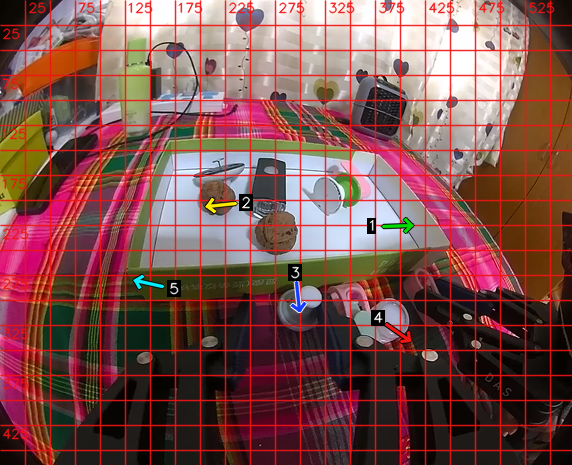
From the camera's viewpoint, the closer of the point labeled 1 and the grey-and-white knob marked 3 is the grey-and-white knob marked 3.
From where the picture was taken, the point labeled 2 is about 6.2 inches away.
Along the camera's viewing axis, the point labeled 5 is 3.7 inches out.
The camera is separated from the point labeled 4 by 5.2 inches.
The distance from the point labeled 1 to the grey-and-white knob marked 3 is 6.5 inches.
